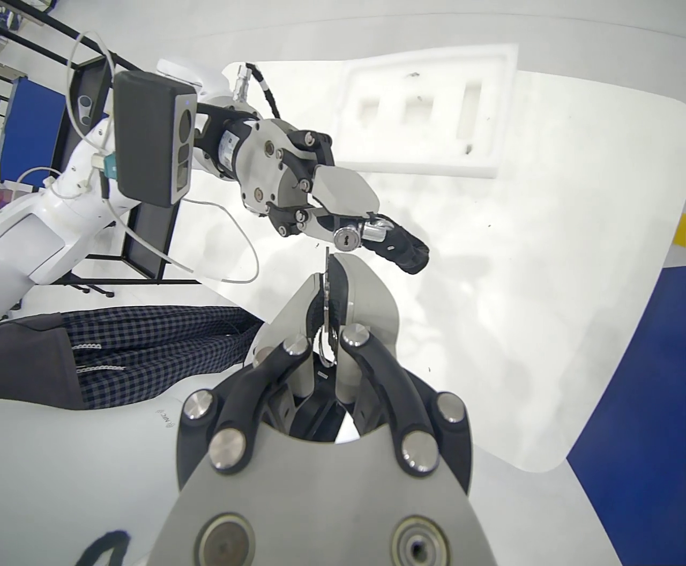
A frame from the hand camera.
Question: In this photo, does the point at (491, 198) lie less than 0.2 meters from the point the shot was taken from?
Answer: no

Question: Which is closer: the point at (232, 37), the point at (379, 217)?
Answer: the point at (379, 217)

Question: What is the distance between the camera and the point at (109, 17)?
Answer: 2.424 meters

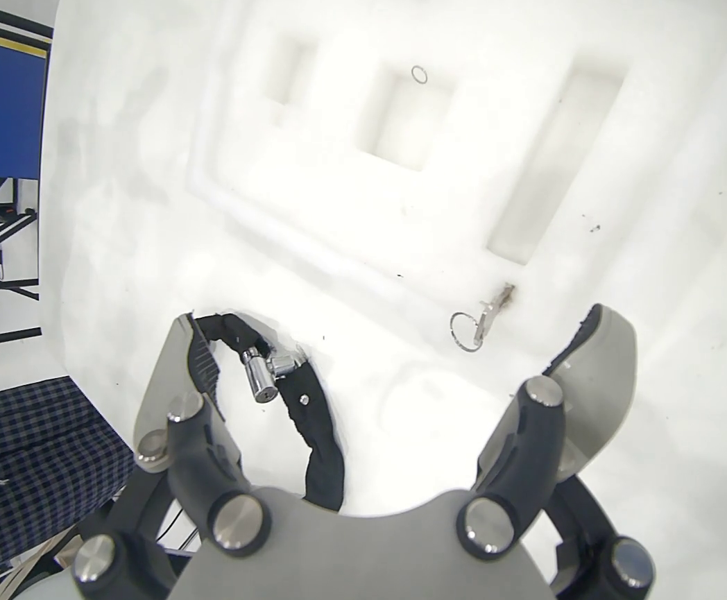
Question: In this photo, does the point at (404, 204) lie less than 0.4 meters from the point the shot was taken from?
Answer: yes

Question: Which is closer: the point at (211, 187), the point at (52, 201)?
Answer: the point at (211, 187)

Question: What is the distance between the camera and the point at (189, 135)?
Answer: 0.318 meters

